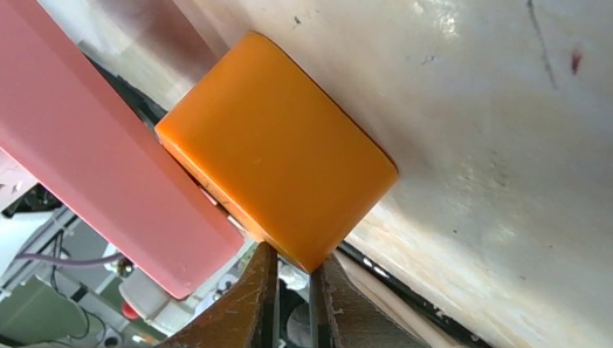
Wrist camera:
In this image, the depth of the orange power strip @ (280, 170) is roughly 0.110 m.
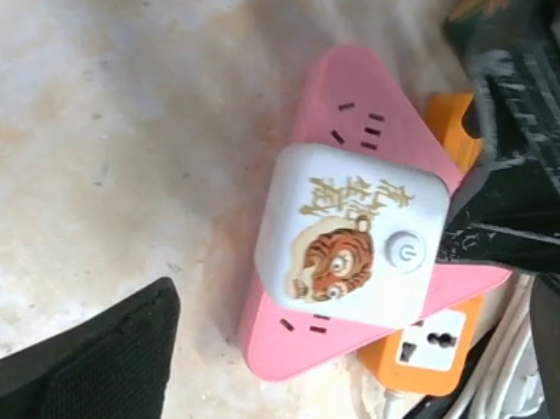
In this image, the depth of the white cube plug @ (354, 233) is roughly 0.216 m.
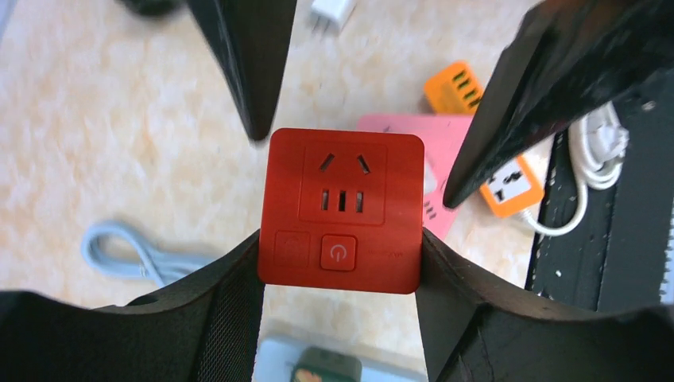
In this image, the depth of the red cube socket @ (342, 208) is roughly 0.127 m.
